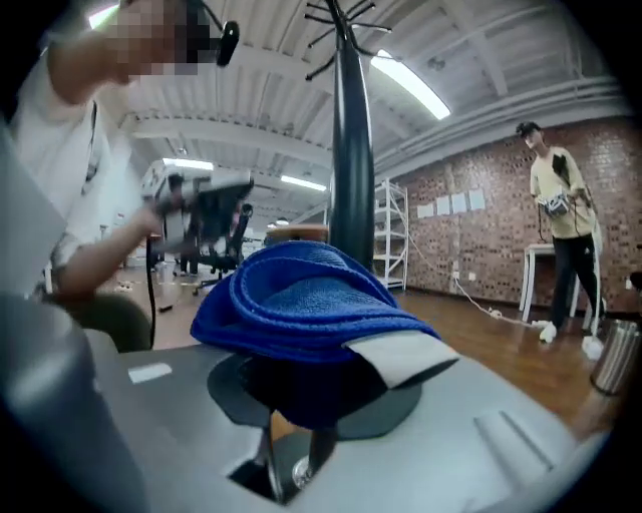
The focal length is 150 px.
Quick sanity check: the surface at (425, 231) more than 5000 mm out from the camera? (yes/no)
no

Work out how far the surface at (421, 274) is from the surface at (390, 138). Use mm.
2493 mm

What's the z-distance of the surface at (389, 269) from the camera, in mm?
2241 mm

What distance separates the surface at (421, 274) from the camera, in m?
2.127 m

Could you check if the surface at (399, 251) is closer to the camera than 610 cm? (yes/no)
yes

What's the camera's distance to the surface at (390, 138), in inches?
90.1 in

